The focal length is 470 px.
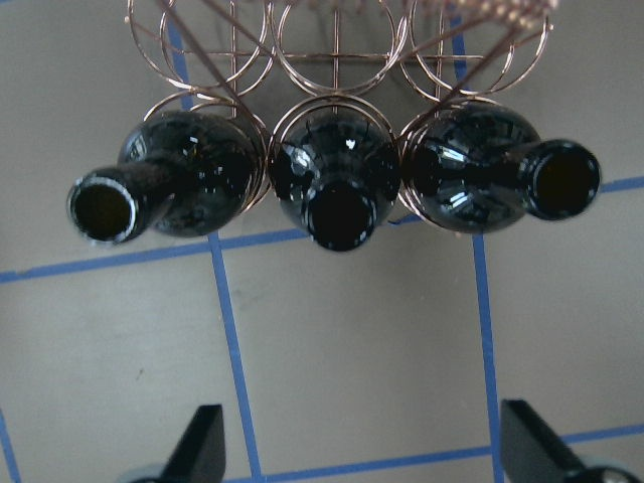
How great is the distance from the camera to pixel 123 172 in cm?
16.7

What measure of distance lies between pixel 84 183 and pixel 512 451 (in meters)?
0.164

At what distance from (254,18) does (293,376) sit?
32.2 centimetres

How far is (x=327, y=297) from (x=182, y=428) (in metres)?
0.194

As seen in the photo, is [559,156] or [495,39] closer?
[559,156]

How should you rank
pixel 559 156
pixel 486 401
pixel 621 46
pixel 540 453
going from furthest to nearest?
pixel 486 401, pixel 621 46, pixel 559 156, pixel 540 453

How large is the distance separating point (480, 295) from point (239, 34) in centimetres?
31.2

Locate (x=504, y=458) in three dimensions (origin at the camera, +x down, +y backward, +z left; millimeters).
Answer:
(66, -143, -55)

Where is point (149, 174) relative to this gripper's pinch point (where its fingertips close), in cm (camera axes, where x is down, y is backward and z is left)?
(-8.3, -1.6, 7.8)

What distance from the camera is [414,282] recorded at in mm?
429

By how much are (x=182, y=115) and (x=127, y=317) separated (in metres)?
0.259

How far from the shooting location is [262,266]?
42.8cm

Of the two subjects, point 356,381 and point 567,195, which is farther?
point 356,381

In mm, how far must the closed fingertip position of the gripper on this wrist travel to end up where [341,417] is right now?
313

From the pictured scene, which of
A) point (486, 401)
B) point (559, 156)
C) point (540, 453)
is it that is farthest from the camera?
point (486, 401)

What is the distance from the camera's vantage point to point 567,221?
418mm

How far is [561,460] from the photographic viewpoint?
0.110 m

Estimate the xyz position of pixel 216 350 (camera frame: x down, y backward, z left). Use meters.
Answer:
(0.103, -0.443, 0.101)

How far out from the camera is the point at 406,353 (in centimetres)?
44.1

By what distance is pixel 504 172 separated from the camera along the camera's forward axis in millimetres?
189

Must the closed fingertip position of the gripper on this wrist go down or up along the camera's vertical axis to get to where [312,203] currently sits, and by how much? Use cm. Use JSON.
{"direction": "up", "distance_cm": 7.1}

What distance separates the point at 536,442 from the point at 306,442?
0.375 metres

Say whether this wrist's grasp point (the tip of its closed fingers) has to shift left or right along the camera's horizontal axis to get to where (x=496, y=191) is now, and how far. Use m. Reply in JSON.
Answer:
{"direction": "right", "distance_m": 0.064}

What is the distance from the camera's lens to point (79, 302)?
43.7 centimetres

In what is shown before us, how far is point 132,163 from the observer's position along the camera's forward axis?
0.179m

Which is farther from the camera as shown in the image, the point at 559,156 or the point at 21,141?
the point at 21,141

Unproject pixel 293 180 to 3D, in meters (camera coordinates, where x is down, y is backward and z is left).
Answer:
(-0.032, -0.249, 0.016)
